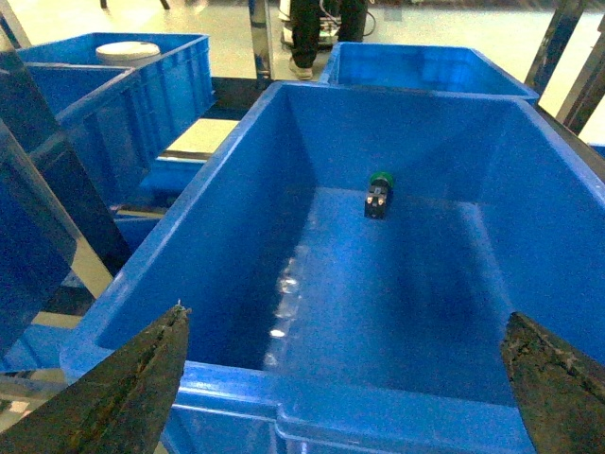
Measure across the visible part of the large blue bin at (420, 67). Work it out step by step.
Actual size ≈ 34.0 cm
Opposite edges: (329, 59), (511, 76)
Apparent size = √((511 − 329)² + (76 − 59)²) = 183 px
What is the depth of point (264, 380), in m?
0.18
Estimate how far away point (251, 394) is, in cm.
17.0
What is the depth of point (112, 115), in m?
0.55
